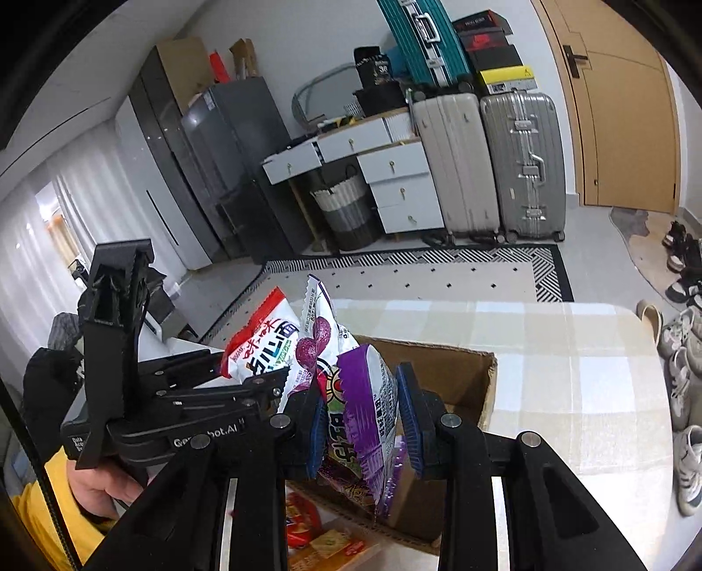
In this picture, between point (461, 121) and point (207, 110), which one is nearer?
point (461, 121)

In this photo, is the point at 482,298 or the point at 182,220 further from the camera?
the point at 182,220

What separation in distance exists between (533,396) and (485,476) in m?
0.283

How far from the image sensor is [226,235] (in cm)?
262.7

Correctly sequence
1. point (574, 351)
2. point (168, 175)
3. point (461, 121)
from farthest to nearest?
point (168, 175), point (461, 121), point (574, 351)

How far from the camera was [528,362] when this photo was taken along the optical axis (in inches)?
11.96

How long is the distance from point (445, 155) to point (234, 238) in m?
2.244

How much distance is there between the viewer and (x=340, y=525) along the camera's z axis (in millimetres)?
217

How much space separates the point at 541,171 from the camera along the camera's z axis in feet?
3.743

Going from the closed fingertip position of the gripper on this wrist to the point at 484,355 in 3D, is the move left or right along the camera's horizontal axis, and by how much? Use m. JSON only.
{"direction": "right", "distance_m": 0.107}

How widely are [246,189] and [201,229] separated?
1178 millimetres

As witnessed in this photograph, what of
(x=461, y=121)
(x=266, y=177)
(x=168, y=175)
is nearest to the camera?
(x=461, y=121)

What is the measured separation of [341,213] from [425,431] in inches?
79.08

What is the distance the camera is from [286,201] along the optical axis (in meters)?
2.193

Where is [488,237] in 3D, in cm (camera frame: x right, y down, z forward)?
(81.0, -43.7, 158.0)

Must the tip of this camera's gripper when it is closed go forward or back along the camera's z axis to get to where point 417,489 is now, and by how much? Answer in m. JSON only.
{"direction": "forward", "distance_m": 0.103}

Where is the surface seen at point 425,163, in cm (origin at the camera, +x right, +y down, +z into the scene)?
(39.0, -88.4, 149.5)

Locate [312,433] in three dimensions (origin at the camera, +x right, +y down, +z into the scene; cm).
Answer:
(-1.7, 4.2, 8.1)

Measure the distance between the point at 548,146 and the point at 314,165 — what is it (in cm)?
156.3

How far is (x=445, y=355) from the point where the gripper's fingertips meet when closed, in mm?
135

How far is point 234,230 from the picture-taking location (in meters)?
2.508

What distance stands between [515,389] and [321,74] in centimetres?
254.4

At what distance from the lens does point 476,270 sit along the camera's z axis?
4.622 ft

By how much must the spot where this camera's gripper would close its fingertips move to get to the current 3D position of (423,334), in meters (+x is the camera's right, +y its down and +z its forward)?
(0.093, 0.011, 0.287)

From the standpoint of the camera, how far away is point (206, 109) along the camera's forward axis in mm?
1578

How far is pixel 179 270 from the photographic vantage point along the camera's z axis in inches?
125.63

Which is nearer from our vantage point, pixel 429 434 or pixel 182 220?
pixel 429 434
